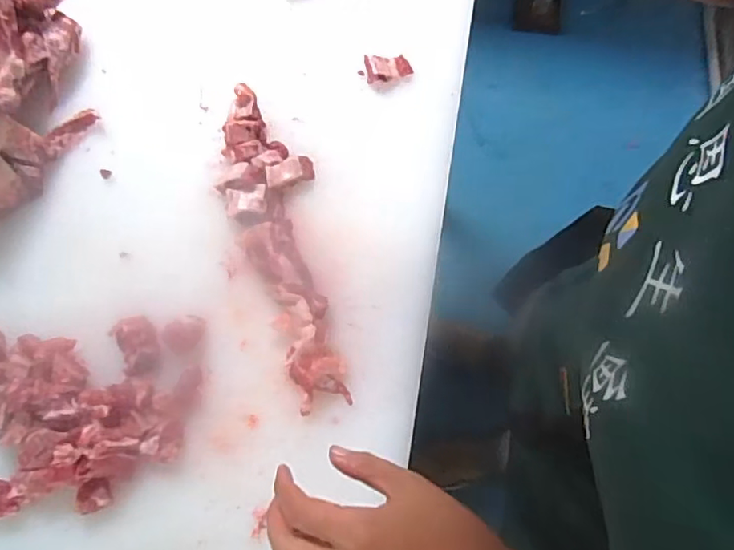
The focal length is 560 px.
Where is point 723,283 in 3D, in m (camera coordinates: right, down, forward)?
(0.126, 0.002, 0.208)

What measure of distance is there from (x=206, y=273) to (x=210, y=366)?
0.089 m

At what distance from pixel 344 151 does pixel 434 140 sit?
3.88 inches

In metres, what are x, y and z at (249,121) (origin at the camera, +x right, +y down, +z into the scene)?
(-0.123, -0.160, 0.563)

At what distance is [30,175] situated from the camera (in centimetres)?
53.9

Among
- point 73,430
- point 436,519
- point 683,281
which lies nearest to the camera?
point 683,281

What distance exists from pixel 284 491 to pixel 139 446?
0.170m

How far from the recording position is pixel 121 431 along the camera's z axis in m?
0.474

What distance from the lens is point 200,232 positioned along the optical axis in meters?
0.546

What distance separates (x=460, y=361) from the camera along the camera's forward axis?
1.270m

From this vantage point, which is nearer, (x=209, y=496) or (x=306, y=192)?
(x=209, y=496)

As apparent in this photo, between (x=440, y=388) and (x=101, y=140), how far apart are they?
0.901 meters

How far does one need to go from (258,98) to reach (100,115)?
0.570 feet

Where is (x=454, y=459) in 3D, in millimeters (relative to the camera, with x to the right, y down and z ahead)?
(177, 381, 1203)

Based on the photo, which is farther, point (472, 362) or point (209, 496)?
point (472, 362)

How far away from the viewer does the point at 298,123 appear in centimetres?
59.1

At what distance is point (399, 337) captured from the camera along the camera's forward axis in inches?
21.10

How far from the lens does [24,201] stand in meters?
0.539

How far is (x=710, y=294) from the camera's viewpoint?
0.694ft

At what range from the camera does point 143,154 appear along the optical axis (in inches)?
22.79

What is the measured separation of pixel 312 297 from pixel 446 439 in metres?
0.800

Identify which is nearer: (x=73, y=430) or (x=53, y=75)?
(x=73, y=430)

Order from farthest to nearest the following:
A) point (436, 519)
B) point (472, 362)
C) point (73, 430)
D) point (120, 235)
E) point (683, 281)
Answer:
1. point (472, 362)
2. point (120, 235)
3. point (73, 430)
4. point (436, 519)
5. point (683, 281)
